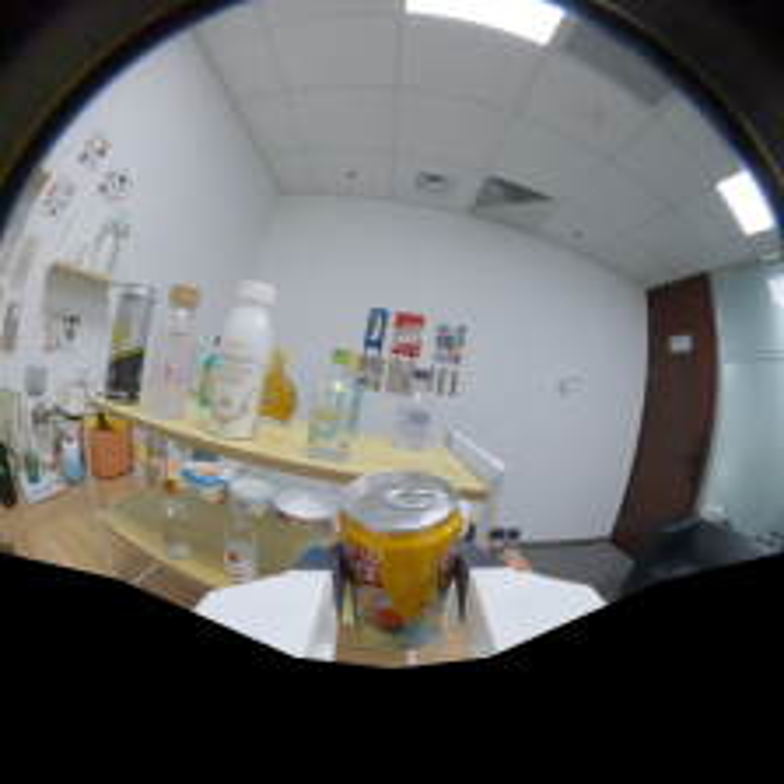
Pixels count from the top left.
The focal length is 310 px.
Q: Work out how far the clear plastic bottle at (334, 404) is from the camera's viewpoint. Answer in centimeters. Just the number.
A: 25.0
